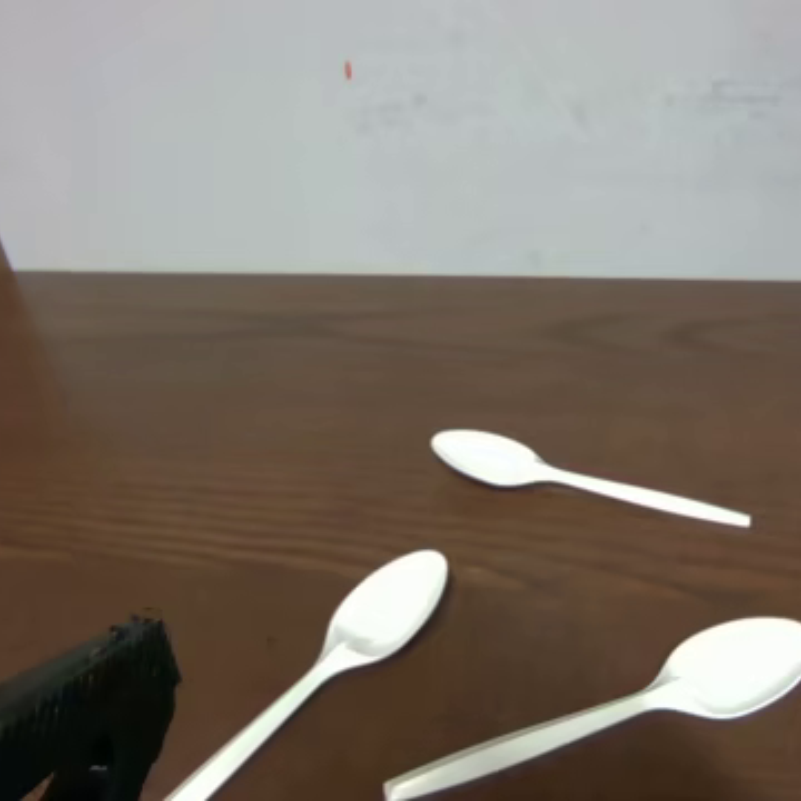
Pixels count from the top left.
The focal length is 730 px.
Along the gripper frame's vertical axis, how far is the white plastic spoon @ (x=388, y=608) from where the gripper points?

14.0 cm down

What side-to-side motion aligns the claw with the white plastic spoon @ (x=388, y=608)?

4.8 cm left

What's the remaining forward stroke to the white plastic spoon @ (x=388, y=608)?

16.4 cm

